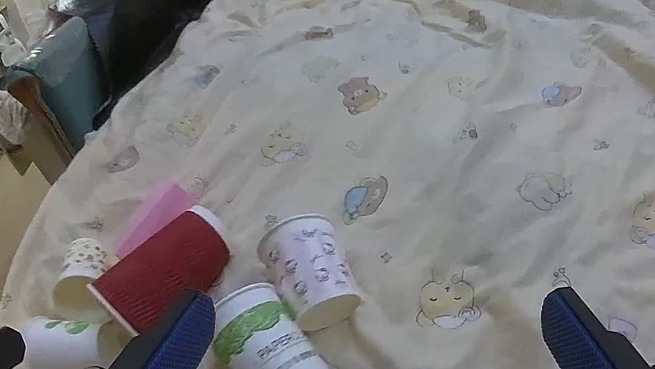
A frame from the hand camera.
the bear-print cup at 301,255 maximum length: 9cm
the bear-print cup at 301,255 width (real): 6cm
